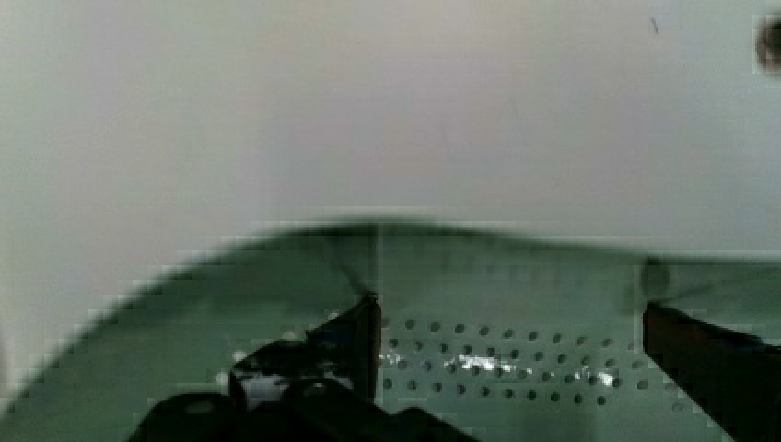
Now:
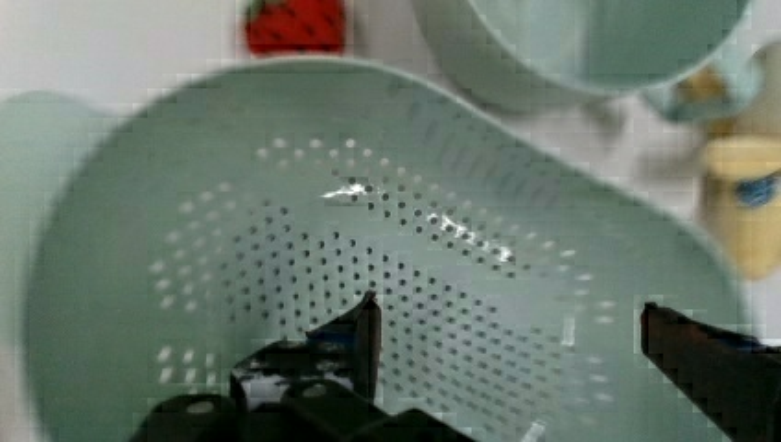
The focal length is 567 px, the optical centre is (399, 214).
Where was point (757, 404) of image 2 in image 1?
on the gripper
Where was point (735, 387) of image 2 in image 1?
on the gripper
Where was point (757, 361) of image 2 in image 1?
on the gripper
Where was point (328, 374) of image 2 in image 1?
on the gripper
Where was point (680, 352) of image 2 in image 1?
on the gripper
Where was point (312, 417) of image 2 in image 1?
on the gripper
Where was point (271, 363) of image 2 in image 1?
on the gripper
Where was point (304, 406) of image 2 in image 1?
on the gripper
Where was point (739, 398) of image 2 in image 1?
on the gripper
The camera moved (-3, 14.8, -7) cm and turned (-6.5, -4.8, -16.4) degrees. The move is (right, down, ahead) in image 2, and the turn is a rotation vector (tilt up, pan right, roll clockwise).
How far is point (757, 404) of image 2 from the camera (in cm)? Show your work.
In image 1: it moves with the camera, so can't triangulate
Depth ≈ 12.4 cm
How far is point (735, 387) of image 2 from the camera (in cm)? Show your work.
In image 1: it moves with the camera, so can't triangulate
Depth ≈ 13.3 cm
